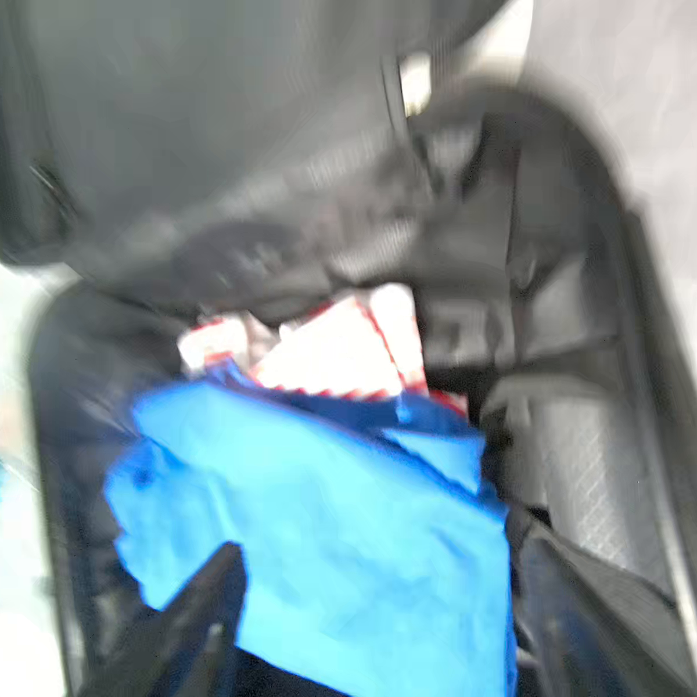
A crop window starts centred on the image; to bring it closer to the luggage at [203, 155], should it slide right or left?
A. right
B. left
B
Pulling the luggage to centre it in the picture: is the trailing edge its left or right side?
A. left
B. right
A
